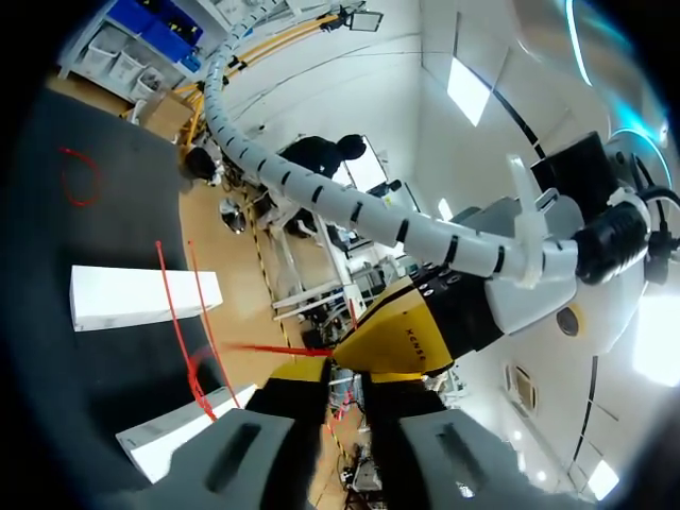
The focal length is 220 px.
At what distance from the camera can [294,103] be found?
84.42 inches

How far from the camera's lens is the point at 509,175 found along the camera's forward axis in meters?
1.751

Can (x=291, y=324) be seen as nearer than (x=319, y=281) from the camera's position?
Yes

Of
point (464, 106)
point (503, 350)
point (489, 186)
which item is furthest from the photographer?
point (503, 350)

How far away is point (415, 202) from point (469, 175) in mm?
2925

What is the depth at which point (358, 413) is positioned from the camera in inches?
101.99

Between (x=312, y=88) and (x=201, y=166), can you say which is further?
(x=312, y=88)

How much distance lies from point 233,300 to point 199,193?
3.050 ft

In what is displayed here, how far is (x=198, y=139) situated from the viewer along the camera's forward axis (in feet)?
4.596

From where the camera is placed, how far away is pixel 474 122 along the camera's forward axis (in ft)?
5.841

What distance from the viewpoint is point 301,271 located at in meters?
3.023

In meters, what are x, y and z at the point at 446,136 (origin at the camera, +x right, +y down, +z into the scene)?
(1.499, -1.835, 2.721)

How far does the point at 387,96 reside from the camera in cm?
250.0

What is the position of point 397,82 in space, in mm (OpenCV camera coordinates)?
(699, -2387, 2251)

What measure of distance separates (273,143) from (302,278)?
1.917 m

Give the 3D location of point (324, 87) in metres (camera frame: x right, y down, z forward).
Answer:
(-0.249, -2.024, 2.054)

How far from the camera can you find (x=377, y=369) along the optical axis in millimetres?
87

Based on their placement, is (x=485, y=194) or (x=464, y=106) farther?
(x=485, y=194)

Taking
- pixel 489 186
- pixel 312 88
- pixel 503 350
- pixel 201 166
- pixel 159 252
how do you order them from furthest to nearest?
pixel 503 350 → pixel 489 186 → pixel 312 88 → pixel 201 166 → pixel 159 252

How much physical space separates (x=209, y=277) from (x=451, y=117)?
316.1 centimetres

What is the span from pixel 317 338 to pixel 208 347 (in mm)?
2140

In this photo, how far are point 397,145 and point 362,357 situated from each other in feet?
15.049

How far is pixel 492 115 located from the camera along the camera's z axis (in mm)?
1478
